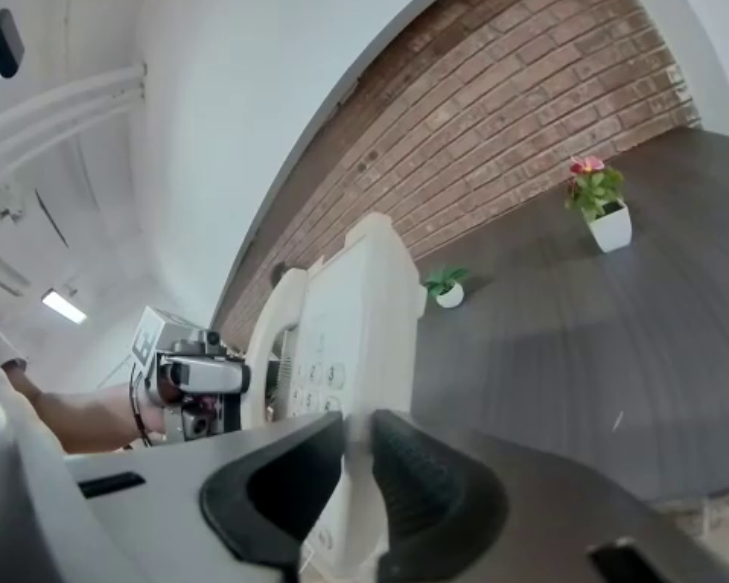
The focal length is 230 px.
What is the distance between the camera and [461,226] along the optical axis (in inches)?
32.32

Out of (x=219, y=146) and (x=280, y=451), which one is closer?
(x=280, y=451)

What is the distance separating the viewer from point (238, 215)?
1185mm

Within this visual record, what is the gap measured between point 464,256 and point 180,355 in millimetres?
713

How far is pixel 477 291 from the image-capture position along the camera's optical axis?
486mm

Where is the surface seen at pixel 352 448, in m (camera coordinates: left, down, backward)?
(0.006, 0.083, -0.107)

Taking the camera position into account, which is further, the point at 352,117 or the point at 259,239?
the point at 259,239

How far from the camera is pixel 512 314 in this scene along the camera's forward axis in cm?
35.8

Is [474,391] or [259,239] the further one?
[259,239]

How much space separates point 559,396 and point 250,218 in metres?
1.38

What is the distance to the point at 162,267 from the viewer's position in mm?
2752

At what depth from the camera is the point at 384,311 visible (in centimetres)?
12.8

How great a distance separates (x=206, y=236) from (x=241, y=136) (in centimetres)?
97.2

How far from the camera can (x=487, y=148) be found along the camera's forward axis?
0.62m

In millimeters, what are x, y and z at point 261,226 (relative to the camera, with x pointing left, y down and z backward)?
(655, -421, -1361)

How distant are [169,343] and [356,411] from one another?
0.22 m

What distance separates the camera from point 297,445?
0.07m

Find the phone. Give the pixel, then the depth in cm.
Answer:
(343, 328), 13.4 cm
